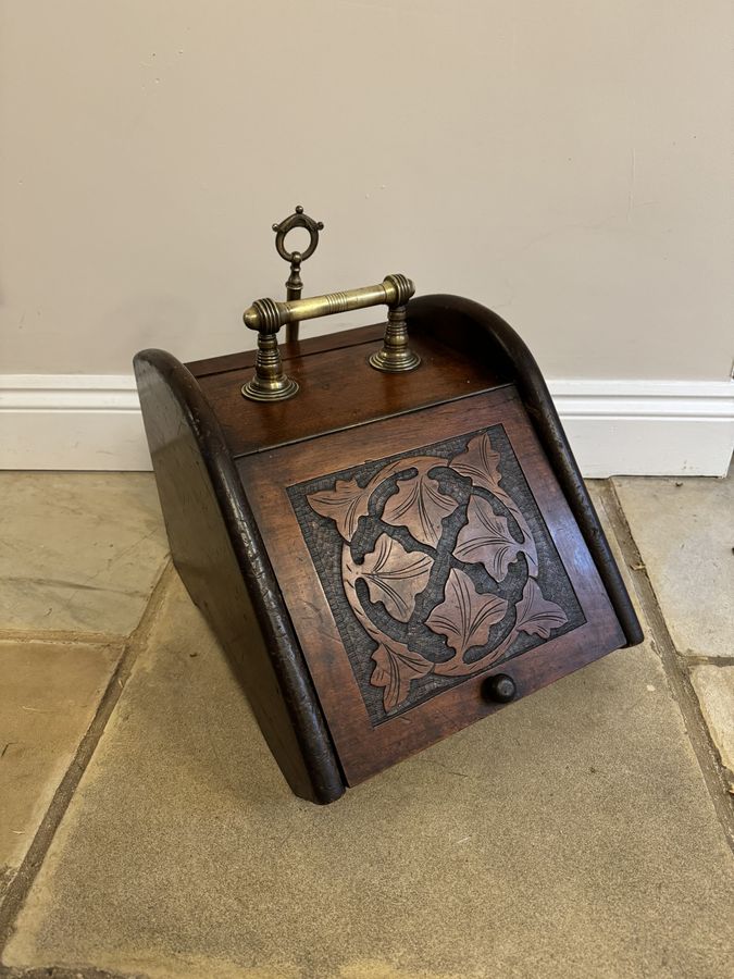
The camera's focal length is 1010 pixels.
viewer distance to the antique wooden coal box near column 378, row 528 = 80.1 centimeters
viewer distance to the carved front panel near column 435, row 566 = 80.9 centimeters
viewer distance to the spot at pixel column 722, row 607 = 100.6 centimeters
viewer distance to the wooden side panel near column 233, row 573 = 77.0 centimeters
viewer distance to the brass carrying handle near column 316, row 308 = 83.2 centimeters
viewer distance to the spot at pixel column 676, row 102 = 102.0 centimeters
